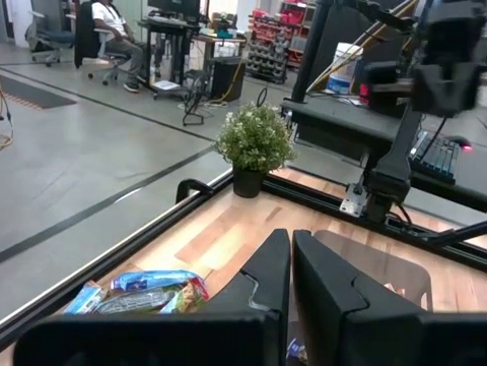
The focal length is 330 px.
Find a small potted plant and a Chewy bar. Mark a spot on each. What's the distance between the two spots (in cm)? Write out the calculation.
Small potted plant: pixel (254, 146), depth ~ 68.3 cm
Chewy bar: pixel (134, 281), depth ~ 46.7 cm
Difference in the image plane ~ 27.3 cm
Depth difference = 68.3 - 46.7 = 21.6 cm
Straight-line distance = sqrt(difference in the image plane**2 + depth difference**2) = sqrt(27.3**2 + 21.6**2) = 34.8 cm
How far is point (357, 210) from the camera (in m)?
0.744
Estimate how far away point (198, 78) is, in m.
3.755
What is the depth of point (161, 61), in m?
3.955
